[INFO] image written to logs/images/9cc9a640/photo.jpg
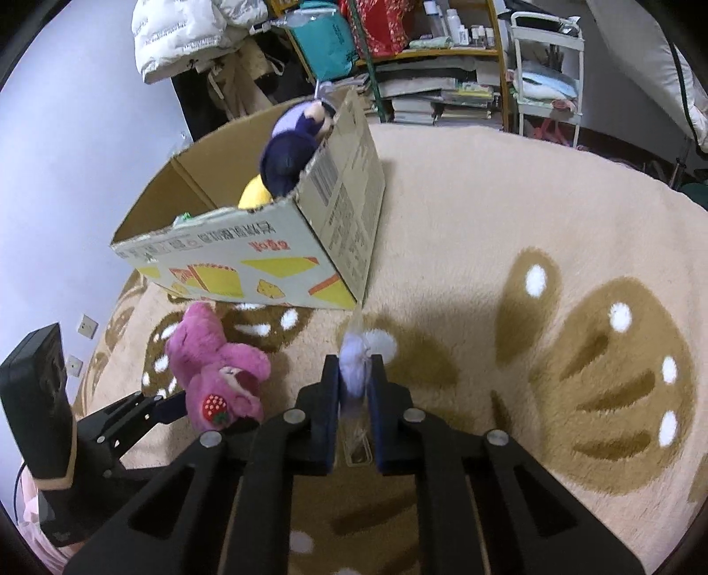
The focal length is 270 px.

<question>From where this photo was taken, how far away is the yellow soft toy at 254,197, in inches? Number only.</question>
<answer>6.7</answer>
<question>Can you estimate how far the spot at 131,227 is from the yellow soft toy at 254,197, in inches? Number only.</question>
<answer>7.0</answer>
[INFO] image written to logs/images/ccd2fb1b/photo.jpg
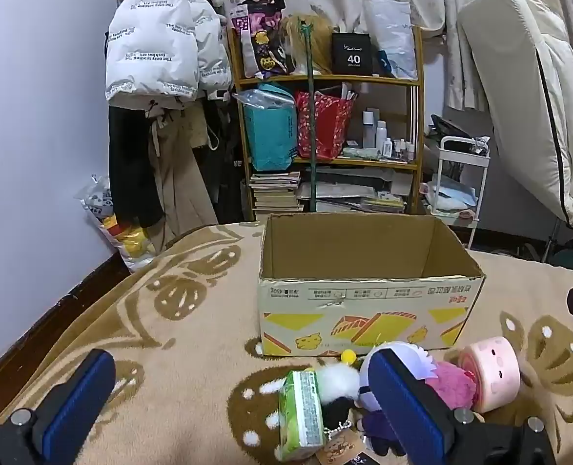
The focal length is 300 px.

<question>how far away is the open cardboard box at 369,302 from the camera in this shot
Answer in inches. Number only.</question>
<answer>10.9</answer>
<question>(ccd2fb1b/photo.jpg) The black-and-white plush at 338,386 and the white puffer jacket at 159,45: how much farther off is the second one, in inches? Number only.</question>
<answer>17.5</answer>
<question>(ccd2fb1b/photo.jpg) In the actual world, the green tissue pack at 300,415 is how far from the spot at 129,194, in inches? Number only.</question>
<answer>39.3</answer>
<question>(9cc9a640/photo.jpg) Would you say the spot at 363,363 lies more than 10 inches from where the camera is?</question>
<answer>No</answer>
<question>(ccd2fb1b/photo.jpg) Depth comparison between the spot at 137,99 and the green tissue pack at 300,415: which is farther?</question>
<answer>spot at 137,99</answer>
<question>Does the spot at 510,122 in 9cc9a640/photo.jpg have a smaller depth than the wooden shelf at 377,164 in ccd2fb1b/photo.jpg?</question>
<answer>Yes</answer>
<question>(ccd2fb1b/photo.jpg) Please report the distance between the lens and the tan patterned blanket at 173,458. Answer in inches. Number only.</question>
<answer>8.1</answer>
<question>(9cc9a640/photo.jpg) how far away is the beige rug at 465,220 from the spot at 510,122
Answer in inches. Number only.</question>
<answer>32.0</answer>
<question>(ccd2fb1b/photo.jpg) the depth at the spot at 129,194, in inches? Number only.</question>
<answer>38.4</answer>
